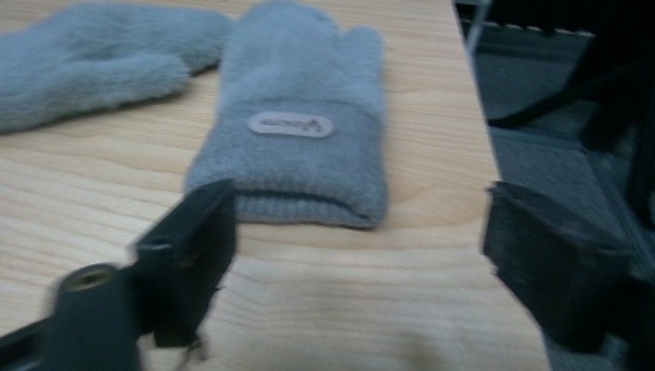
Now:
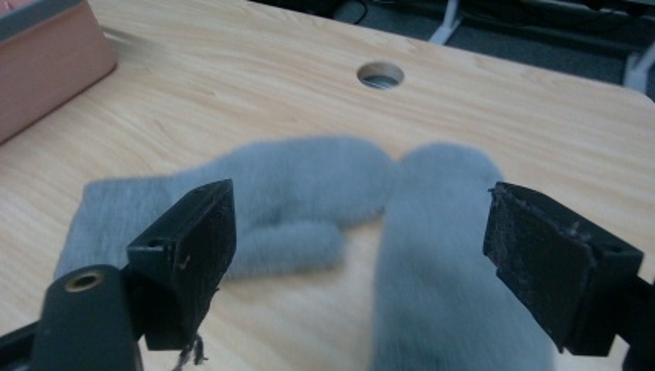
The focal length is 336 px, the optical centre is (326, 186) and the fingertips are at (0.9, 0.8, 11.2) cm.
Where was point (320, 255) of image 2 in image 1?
[163, 80]
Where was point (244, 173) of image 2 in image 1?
[64, 20]
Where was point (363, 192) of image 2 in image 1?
[203, 33]
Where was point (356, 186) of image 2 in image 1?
[194, 29]
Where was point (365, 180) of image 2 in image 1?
[204, 25]
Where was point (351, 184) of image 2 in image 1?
[189, 28]
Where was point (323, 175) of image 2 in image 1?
[158, 23]
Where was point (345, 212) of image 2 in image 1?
[185, 48]
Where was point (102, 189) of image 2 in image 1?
out of view
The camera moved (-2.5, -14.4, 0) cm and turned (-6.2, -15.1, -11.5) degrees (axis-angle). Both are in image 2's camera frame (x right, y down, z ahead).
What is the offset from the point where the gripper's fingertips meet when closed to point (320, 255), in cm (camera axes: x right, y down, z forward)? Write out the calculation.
In image 1: (163, 80)
Lens distortion: small
Corrected for the turn = (163, 80) rotated by (6.2, 15.1, 11.5) degrees = (283, 28)
Disparity in y = 28 - 255 = -227 px
Pixels from centre = 28 - 186 = -158 px
Depth = (focal length * move down - pixels from centre * move ahead) / disparity = (336 * (-14.4) - (-158) * 0) / (-227) = (-4838.4 - 0) / (-227) = -4838.4 / (-227) = 21.3 cm
Right of the camera = (x - centre x) * depth / focal length = (320 - 326) * 21.3 / 336 = -0.4 cm
Down from the camera = (y - centre y) * depth / focal length = (255 - 186) * 21.3 / 336 = 4.4 cm
Offset = (right, down, depth) - fingertips = (-0.4, 4.4, 21.3) - (0.9, 0.8, 11.2) = (-1.3, 3.6, 10.1) cm
Would the fingertips close on that exact spot? no
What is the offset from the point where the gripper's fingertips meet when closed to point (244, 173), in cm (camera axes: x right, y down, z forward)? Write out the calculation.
In image 1: (64, 20)
Lens distortion: small
Corrected for the turn = (64, 20) rotated by (6.2, 15.1, 11.5) degrees = (209, -38)
Disparity in y = -38 - 173 = -211 px
Pixels from centre = -38 - 186 = -224 px
Depth = (focal length * move down - pixels from centre * move ahead) / disparity = (336 * (-14.4) - (-224) * 0) / (-211) = (-4838.4 - 0) / (-211) = -4838.4 / (-211) = 22.9 cm
Right of the camera = (x - centre x) * depth / focal length = (244 - 326) * 22.9 / 336 = -5.6 cm
Down from the camera = (y - centre y) * depth / focal length = (173 - 186) * 22.9 / 336 = -0.9 cm
Offset = (right, down, depth) - fingertips = (-5.6, -0.9, 22.9) - (0.9, 0.8, 11.2) = (-6.5, -1.7, 11.7) cm
Would the fingertips close on that exact spot? no
